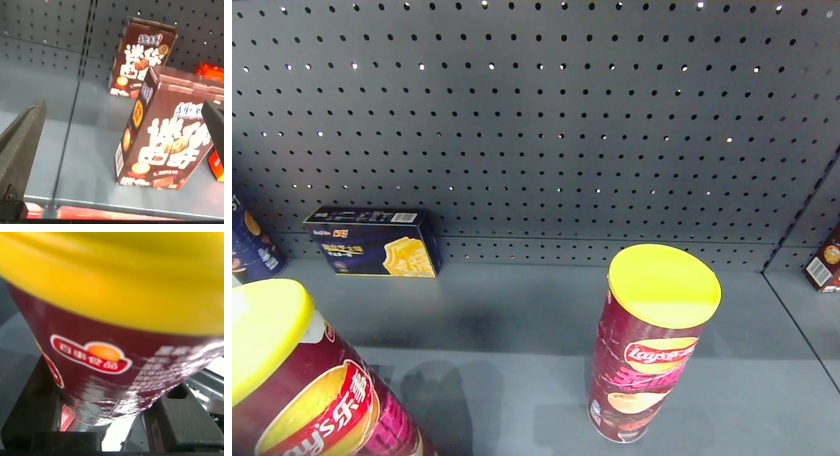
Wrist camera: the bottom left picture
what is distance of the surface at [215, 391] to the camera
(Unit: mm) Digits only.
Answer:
504
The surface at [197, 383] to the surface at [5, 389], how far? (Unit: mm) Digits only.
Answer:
431
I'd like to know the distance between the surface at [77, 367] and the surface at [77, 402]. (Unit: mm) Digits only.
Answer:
32
